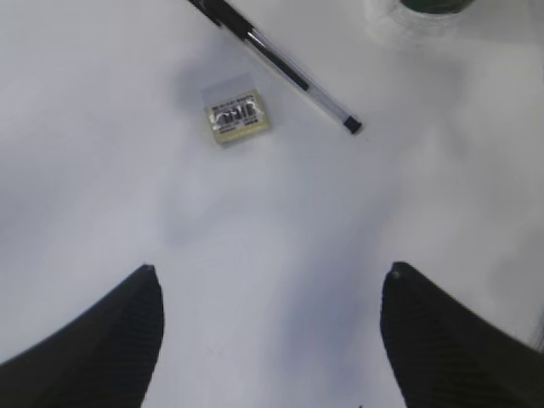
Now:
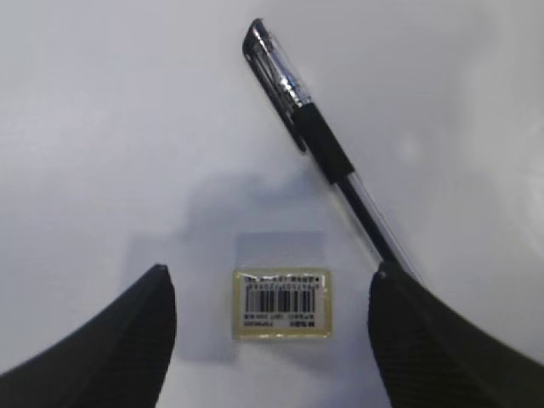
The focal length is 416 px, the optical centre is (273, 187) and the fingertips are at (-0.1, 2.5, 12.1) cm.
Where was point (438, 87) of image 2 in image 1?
out of view
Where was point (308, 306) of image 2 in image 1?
[251, 112]
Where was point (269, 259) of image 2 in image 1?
[221, 94]
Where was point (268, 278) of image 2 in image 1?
[224, 104]
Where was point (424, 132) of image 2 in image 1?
out of view
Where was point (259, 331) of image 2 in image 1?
[230, 134]
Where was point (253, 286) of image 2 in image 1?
[218, 112]
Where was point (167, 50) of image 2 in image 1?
out of view
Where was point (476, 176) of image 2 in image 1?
out of view
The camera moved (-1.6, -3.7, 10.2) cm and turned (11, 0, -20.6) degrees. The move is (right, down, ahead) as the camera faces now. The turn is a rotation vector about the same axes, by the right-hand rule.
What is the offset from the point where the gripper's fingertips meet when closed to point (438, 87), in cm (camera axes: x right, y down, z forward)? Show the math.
Match in image 1: out of view, so can't triangulate
Depth by eye ≈ 16.0 cm
Right of the camera = (x - centre x) × depth / focal length = (438 - 273) × 16.0 / 416 = 6.3 cm
Down from the camera = (y - centre y) × depth / focal length = (87 - 187) × 16.0 / 416 = -3.8 cm
Offset = (right, down, depth) - fingertips = (6.3, -3.8, 16.0) - (-0.1, 2.5, 12.1) = (6.4, -6.3, 3.9) cm
Between the fingers? no
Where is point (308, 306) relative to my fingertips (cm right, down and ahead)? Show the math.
Match in image 1: (251, 112)
Lens distortion: small
Without the rotation = (251, 112) rotated by (-11, 0, 20.6) degrees = (265, 188)
Shift in y = 188 - 306 = -118 px
Pixels from centre = 188 - 187 = 1 px
Depth = (focal length × move down - pixels from centre × move ahead) / shift = (416 × (-3.7) - 1 × 10.2) / (-118) = (-1539.2 - 10.2) / (-118) = -1549.4 / (-118) = 13.1 cm
Right of the camera = (x - centre x) × depth / focal length = (308 - 273) × 13.1 / 416 = 1.1 cm
Down from the camera = (y - centre y) × depth / focal length = (306 - 187) × 13.1 / 416 = 3.7 cm
Offset = (right, down, depth) - fingertips = (1.1, 3.7, 13.1) - (-0.1, 2.5, 12.1) = (1.2, 1.2, 1.0) cm
Between the fingers? maybe
